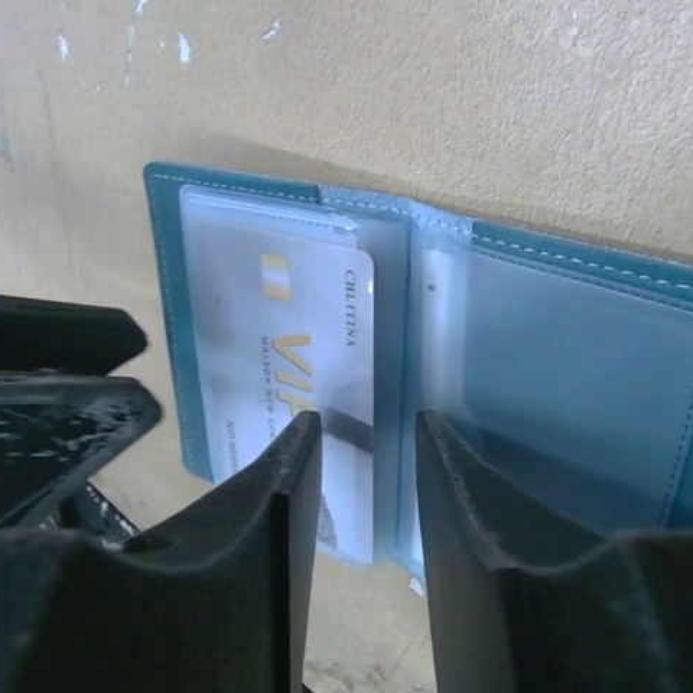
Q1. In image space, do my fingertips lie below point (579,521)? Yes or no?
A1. No.

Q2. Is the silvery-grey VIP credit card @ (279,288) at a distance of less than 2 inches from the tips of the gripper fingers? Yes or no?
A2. Yes

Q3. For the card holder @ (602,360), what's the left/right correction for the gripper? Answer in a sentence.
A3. It's 1.7 inches to the right.

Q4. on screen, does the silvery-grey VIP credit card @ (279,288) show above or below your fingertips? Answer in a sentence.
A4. The silvery-grey VIP credit card @ (279,288) appears above the fingertips in the image.

